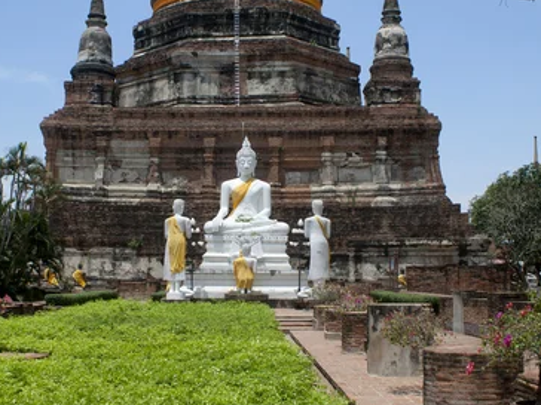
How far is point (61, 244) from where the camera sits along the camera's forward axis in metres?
28.0

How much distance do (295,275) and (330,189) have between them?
27.2 ft

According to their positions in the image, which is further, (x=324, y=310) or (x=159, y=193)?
(x=159, y=193)

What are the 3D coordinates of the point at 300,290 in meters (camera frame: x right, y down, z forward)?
(0.89, 2.58, 23.37)

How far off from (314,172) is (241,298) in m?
11.1

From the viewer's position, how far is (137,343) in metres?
10.9

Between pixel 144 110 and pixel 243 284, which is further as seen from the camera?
pixel 144 110

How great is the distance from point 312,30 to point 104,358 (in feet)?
93.7

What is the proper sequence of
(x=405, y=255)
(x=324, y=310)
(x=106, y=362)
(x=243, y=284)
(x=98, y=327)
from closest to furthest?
(x=106, y=362) → (x=98, y=327) → (x=324, y=310) → (x=243, y=284) → (x=405, y=255)

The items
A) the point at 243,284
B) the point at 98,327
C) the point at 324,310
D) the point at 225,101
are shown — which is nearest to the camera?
the point at 98,327

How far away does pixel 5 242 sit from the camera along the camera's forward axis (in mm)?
24066

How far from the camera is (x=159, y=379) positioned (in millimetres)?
7925

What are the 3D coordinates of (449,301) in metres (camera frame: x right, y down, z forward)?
(4.01, 2.23, 17.92)

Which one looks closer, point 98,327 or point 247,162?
point 98,327

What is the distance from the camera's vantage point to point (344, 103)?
3647cm

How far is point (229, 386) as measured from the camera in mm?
7468

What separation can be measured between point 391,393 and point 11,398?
463cm

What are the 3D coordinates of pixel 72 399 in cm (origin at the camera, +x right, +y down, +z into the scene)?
(-167, 167, 662)

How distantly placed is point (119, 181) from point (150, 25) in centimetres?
848

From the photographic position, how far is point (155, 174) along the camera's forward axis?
32.1m

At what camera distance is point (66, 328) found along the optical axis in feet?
42.8

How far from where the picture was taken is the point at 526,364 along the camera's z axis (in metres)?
10.9

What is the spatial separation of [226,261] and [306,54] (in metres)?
13.5
